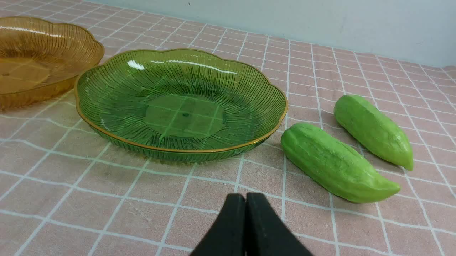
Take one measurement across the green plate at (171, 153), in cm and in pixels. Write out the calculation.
Actual size ≈ 23.4 cm
Edge pixels: (76, 103), (288, 107)
Apparent size = √((288 - 76)² + (107 - 103)²) = 212 px
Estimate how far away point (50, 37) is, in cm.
49.3
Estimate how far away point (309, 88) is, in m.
0.535
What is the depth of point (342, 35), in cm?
71.0
